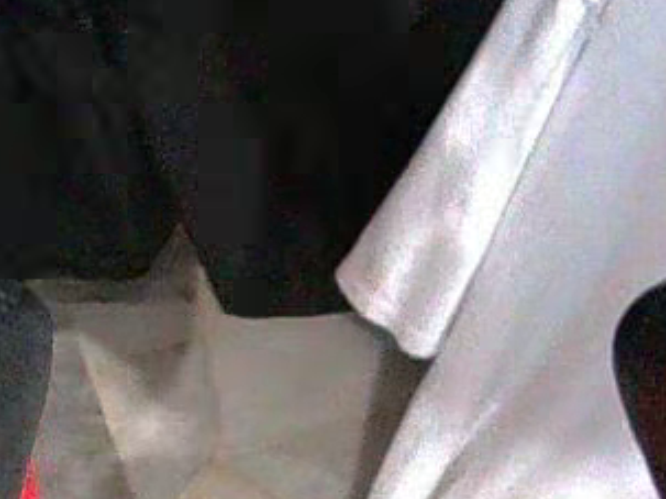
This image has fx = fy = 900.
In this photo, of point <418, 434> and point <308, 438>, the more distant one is point <308, 438>.
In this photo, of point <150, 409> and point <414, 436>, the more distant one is point <150, 409>.
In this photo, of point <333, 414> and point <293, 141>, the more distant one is point <333, 414>.
